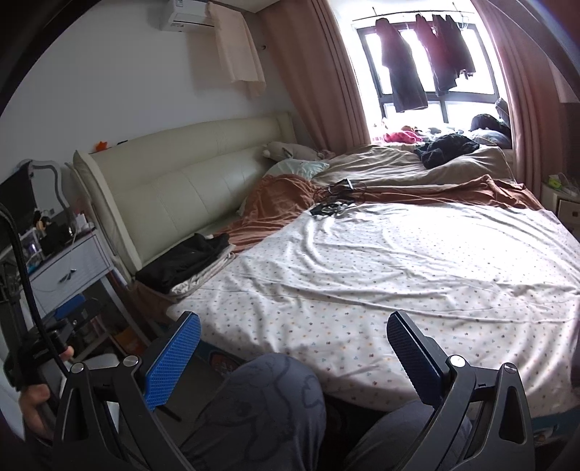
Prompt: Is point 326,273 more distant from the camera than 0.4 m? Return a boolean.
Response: true

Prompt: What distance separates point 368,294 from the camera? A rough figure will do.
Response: About 46 cm from the camera.

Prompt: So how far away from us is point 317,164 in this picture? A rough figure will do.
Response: 133 cm.

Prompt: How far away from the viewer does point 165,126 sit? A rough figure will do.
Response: Its depth is about 107 cm.

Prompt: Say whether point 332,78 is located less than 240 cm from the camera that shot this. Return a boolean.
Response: true

